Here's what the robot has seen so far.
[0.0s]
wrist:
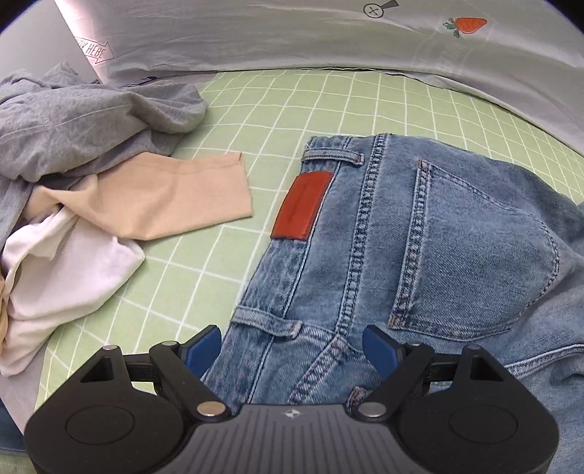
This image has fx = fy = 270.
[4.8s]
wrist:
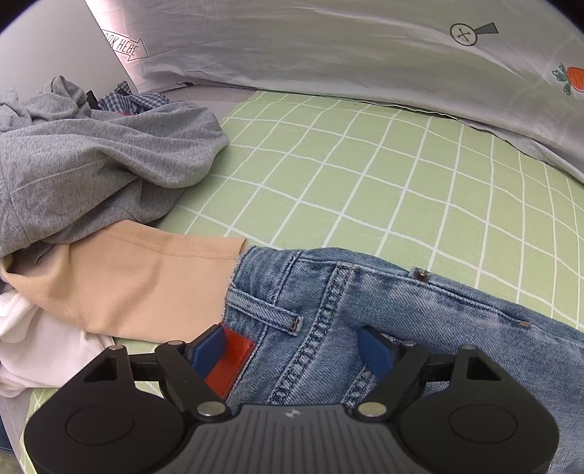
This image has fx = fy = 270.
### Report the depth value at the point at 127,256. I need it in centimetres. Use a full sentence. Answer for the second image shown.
The point at 127,256 is at a depth of 19.0 cm.

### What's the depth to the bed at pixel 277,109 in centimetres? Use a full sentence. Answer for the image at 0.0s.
The depth of the bed at pixel 277,109 is 29.6 cm.

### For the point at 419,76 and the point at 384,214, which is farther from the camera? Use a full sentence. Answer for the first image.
Of the two, the point at 419,76 and the point at 384,214, the farther is the point at 419,76.

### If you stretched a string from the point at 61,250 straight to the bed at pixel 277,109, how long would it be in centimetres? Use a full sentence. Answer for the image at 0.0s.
The point at 61,250 and the bed at pixel 277,109 sit about 28.4 cm from each other.

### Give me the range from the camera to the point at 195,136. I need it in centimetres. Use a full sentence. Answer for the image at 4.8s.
The estimated depth of the point at 195,136 from the camera is 24.4 cm.

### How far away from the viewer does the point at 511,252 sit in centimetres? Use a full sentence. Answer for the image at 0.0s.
The camera sees the point at 511,252 at a depth of 14.4 cm.

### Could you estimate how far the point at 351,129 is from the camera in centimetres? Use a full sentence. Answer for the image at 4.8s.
The point at 351,129 has a depth from the camera of 24.5 cm.

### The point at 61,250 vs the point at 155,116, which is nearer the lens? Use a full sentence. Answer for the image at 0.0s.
The point at 61,250 and the point at 155,116 differ in depth, and the closer of them is the point at 61,250.

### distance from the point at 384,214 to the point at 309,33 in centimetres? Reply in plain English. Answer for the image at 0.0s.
Straight-line distance, the point at 384,214 to the point at 309,33: 33.5 cm.

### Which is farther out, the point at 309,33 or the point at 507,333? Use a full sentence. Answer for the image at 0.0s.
Comparing the point at 507,333 and the point at 309,33, the more distant object is the point at 309,33.

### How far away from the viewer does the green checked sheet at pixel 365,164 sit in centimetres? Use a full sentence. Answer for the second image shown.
Measured from the camera, the green checked sheet at pixel 365,164 is 22.0 cm away.

